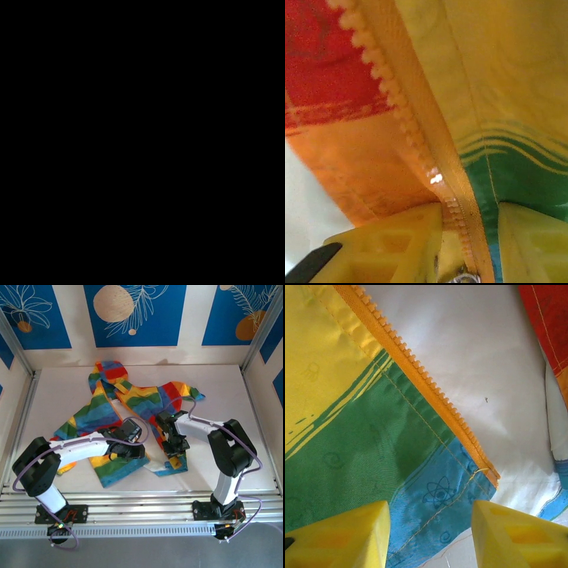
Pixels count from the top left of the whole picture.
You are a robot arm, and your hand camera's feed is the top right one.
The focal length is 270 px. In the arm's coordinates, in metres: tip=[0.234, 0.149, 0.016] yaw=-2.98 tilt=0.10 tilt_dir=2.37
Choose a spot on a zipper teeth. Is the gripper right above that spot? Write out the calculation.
Zipper teeth: at (408, 120)
Spot straight below the gripper: (470, 215)
Gap right in the picture ≈ -0.015 m
Gap up in the picture ≈ 0.046 m
Picture right, in the arm's axes = (cos(yaw), sin(yaw)) = (cos(-2.98), sin(-2.98)) = (-0.987, -0.161)
Picture up, in the arm's axes = (-sin(yaw), cos(yaw)) = (0.161, -0.987)
Move = gap right · picture right + gap up · picture up = -0.015 · (-0.987, -0.161) + 0.046 · (0.161, -0.987) = (0.022, -0.043) m
Goal = tip + move = (0.234, 0.149) + (0.022, -0.043) = (0.256, 0.106) m
Length of the move = √(0.022² + (-0.043)²) = 0.048 m
Lined up (within 0.02 m)? 0.048 ≥ 0.02, so no
